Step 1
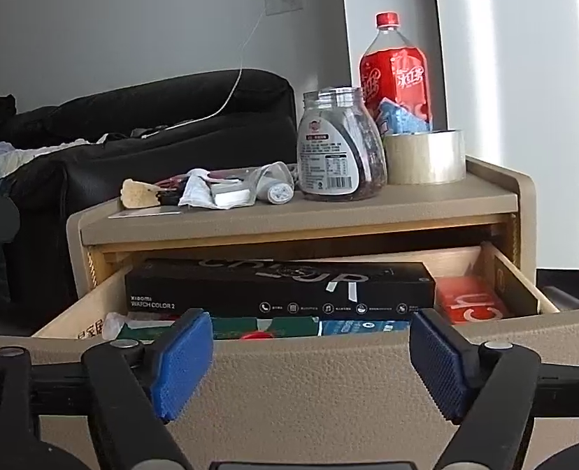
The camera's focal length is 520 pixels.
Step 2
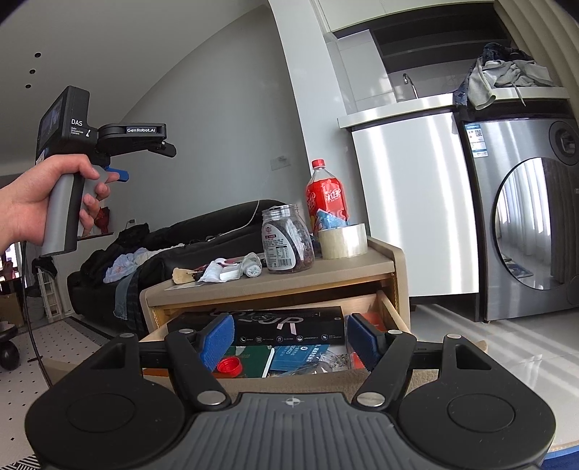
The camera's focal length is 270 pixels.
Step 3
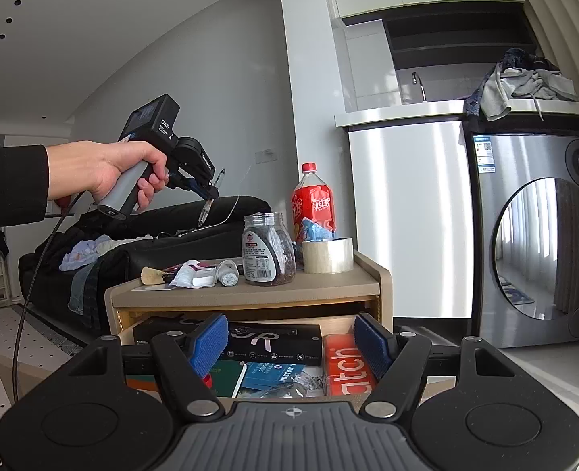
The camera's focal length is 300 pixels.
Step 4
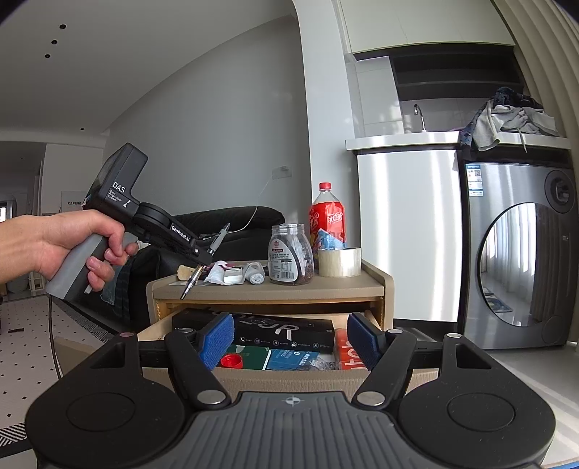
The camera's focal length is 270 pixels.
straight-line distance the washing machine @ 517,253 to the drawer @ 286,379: 109.7 centimetres.
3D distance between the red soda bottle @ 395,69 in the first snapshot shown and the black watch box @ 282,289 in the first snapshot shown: 33.8 centimetres.
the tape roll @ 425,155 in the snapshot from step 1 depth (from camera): 53.3 centimetres.
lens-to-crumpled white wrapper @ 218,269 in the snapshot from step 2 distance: 51.0 centimetres.
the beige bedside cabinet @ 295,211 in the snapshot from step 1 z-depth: 45.8 centimetres.
